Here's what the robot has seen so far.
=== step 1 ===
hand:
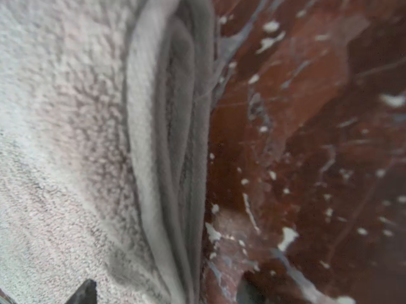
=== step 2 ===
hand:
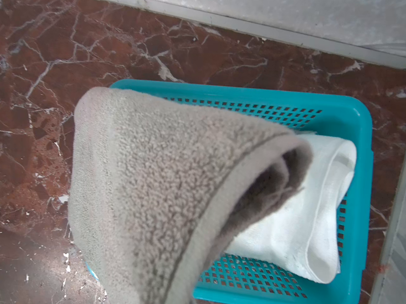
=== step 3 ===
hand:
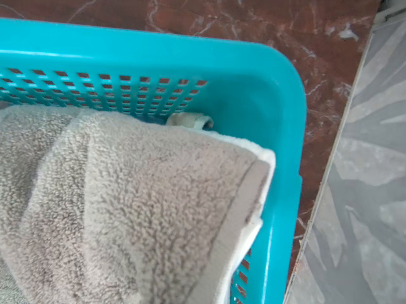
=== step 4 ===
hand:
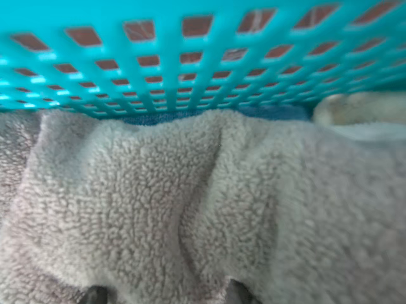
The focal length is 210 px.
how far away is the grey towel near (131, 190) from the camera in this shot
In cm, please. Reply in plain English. About 9.2 cm.
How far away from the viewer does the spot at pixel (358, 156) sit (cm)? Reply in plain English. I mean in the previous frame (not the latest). 32.1 cm.
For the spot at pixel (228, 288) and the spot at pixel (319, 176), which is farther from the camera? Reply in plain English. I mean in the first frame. That would be the spot at pixel (228, 288).
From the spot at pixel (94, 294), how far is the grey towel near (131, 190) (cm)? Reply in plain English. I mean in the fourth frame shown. 4.1 cm or so.
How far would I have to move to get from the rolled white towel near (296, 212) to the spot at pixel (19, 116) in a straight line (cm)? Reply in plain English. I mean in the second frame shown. My estimate is 50.7 cm.
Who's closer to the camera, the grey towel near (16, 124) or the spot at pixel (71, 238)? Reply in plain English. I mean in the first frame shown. The grey towel near (16, 124), by the look of it.
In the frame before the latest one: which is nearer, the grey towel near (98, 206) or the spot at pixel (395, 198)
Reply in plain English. Should be the grey towel near (98, 206).
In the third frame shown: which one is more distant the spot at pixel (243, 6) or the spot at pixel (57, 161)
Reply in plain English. It would be the spot at pixel (243, 6).
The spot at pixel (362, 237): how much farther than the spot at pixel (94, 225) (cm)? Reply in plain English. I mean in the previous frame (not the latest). The spot at pixel (362, 237) is farther by 20.6 cm.
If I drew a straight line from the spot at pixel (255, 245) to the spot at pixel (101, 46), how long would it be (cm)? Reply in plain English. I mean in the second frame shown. About 42.8 cm apart.
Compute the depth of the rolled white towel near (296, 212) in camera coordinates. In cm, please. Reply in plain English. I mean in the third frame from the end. Somewhere near 31.1 cm.
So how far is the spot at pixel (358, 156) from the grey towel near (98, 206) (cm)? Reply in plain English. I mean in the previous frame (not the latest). Looks like 33.7 cm.
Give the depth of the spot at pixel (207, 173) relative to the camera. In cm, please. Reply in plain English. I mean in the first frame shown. Around 8.6 cm.
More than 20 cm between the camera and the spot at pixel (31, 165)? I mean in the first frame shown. nope
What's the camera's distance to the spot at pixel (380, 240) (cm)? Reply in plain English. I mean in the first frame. It's about 7.5 cm away.
